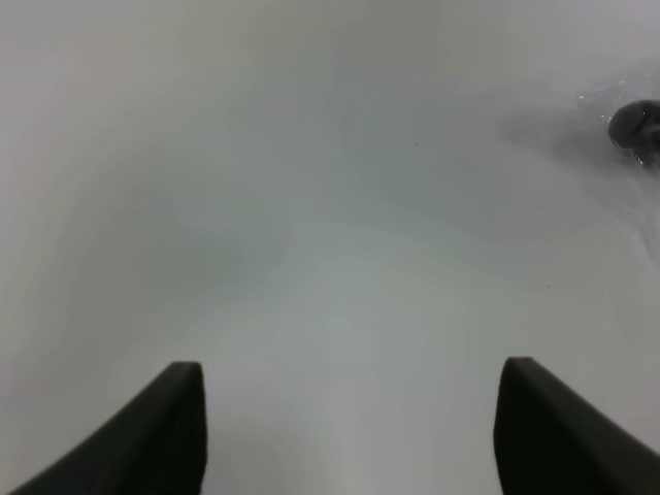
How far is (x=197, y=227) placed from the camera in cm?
40.9

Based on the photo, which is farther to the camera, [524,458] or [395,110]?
[395,110]

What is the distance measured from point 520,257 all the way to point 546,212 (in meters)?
0.041

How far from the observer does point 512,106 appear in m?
0.474

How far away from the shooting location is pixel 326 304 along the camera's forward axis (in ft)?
1.282

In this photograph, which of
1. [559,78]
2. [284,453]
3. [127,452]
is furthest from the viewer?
[559,78]

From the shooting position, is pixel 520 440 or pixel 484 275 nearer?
pixel 520 440

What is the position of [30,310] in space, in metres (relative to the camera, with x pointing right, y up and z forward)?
(-0.179, -0.040, 0.379)

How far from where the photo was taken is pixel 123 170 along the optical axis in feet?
1.394

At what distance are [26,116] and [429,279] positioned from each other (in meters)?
0.299

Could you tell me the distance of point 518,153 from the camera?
0.455m

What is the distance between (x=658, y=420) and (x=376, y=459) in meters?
0.173

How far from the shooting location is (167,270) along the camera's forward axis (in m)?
0.394

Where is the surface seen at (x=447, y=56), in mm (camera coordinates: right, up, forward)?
(92, 146, 491)

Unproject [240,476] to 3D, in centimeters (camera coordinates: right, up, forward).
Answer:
(-4.9, -12.9, 34.9)

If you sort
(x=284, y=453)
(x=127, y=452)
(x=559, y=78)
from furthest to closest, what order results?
(x=559, y=78) → (x=284, y=453) → (x=127, y=452)

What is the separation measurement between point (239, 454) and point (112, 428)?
278 millimetres

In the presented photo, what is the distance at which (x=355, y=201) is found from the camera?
16.78 inches

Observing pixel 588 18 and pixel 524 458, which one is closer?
pixel 524 458

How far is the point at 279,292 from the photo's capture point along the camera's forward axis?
393 millimetres

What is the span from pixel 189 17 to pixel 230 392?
0.968 feet

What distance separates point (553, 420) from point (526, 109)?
415mm

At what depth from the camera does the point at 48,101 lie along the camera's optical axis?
44.6cm
